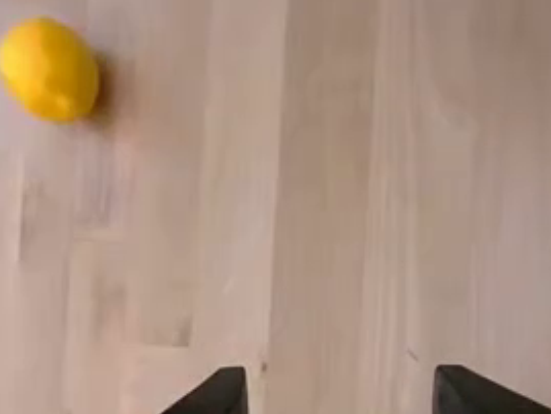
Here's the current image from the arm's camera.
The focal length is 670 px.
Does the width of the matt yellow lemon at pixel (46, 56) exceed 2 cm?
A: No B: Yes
B
